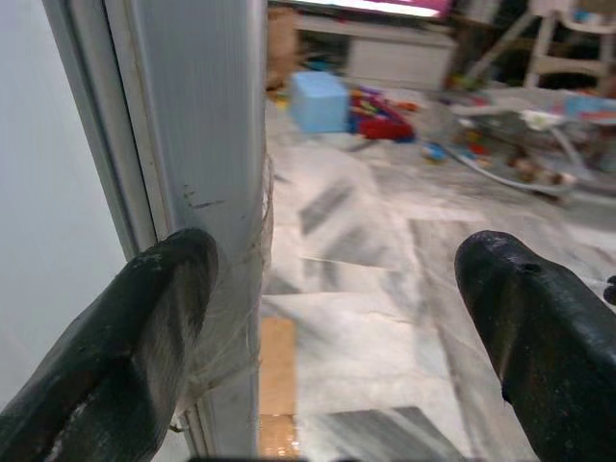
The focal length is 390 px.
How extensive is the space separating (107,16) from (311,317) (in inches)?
38.10

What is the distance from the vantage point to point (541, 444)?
2.72 inches

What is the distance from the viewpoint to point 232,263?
0.379ft

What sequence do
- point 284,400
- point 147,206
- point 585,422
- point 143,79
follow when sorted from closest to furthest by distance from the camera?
point 585,422 → point 143,79 → point 147,206 → point 284,400

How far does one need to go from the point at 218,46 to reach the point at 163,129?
0.073ft

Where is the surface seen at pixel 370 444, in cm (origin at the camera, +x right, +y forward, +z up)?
(12.0, 80.7, -43.6)

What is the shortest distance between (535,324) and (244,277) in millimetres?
81

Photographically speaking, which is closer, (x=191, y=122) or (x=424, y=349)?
(x=191, y=122)

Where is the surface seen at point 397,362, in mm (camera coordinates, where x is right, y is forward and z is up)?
(206, 946, -313)

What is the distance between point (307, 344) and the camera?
951 millimetres

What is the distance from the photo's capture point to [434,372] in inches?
37.03

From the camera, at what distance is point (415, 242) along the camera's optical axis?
4.186ft

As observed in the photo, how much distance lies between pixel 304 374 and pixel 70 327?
0.885m

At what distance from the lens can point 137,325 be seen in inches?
2.45

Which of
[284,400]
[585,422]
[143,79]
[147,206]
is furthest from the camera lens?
[284,400]

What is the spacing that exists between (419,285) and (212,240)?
1.108 metres

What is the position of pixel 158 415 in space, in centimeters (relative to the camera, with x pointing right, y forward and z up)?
(-2.8, 7.0, -3.3)

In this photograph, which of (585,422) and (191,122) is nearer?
(585,422)

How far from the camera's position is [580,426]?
0.060m

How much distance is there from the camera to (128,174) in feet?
0.327

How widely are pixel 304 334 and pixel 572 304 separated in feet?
3.068

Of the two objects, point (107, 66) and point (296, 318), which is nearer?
point (107, 66)

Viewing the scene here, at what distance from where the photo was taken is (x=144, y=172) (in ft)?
0.321
